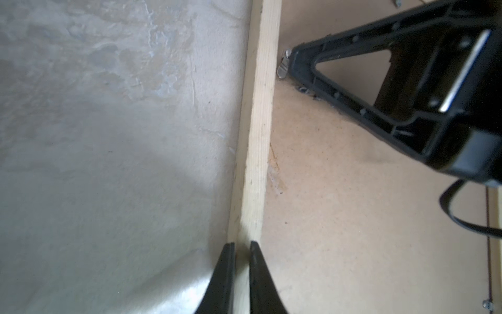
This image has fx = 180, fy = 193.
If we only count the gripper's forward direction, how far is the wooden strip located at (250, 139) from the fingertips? around 3.6 cm
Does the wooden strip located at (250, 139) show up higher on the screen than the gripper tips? yes
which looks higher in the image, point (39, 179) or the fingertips point (39, 179)
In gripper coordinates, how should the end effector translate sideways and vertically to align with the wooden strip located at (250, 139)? right by 0.6 cm, up by 4.7 cm
